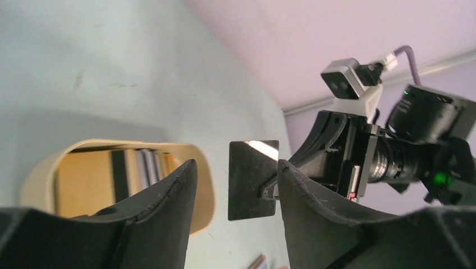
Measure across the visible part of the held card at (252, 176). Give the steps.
True size ≈ 8.2 cm
Edges: (252, 218), (253, 140)
Size in pixels = sqrt((253 - 252)^2 + (218 - 140)^2) = 78 px
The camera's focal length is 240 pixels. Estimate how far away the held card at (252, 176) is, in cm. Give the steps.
Depth = focal length * true size / size in pixels = 240 * 8.2 / 78 = 25.2 cm
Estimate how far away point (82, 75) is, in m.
0.239
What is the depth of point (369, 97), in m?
0.253
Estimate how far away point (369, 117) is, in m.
0.256
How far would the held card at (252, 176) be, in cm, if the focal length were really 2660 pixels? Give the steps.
Depth = focal length * true size / size in pixels = 2660 * 8.2 / 78 = 279.6 cm
